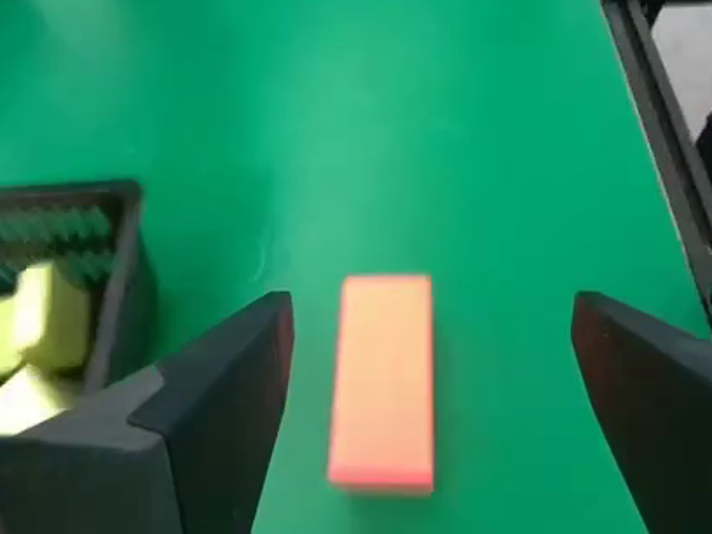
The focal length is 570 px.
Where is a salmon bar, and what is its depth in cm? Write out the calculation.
Pixel: (384, 377)
Endpoints: (382, 276), (382, 491)
Apparent size = 491 − 276 = 215 px
Physical size ≈ 6.5 cm
Distance from the camera = focal length × physical size / apparent size = 570 × 6.5 / 215 = 17.2 cm
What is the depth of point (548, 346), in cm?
20.6
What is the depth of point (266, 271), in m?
0.230
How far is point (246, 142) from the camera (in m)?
0.266
